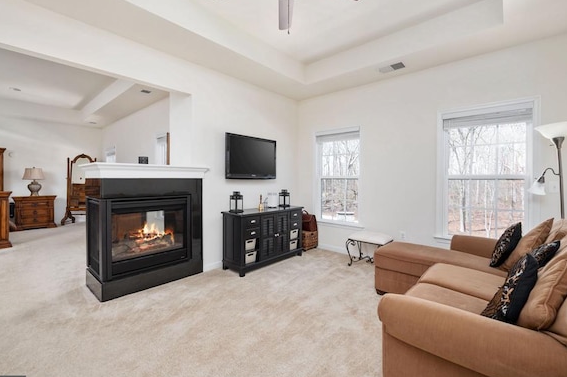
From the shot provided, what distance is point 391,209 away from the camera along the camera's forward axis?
162 inches

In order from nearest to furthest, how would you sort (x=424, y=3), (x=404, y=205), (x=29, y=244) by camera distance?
1. (x=424, y=3)
2. (x=404, y=205)
3. (x=29, y=244)

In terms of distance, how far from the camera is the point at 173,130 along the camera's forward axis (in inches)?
152

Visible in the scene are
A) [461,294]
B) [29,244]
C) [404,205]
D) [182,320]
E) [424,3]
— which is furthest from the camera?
[29,244]

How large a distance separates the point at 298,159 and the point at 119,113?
13.8 feet

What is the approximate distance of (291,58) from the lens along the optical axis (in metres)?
4.11

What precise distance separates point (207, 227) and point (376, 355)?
2548 millimetres

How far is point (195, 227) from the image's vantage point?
3575mm

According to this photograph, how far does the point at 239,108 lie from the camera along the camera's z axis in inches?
164

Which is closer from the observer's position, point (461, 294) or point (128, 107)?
point (461, 294)

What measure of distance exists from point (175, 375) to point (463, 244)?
2987mm

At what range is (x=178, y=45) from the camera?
311 centimetres

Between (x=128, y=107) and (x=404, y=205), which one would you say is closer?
(x=404, y=205)

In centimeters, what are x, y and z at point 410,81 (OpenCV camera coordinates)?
(177, -150, 389)

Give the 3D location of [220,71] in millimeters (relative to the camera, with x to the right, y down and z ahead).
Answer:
(-898, -1660, 3861)

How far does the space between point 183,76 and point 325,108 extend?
2422 mm

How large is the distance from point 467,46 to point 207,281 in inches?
160

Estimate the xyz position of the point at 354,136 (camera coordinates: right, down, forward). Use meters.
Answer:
(1.16, -0.86, 4.54)

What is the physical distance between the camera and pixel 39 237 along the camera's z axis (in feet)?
18.1

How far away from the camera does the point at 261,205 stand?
405 cm

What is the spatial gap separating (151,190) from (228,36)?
6.62 feet

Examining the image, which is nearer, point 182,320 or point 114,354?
point 114,354

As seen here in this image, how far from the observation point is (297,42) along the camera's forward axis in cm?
368
